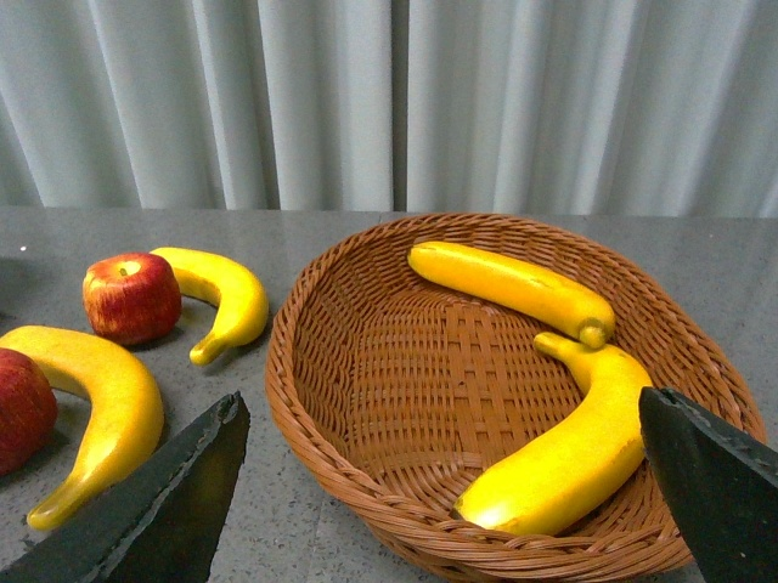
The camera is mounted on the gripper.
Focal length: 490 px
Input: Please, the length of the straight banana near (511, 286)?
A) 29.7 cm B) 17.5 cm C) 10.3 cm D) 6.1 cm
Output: B)
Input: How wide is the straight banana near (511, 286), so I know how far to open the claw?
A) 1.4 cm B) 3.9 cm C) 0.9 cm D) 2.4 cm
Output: B)
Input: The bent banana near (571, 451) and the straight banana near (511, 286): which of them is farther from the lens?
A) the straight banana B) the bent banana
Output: A)
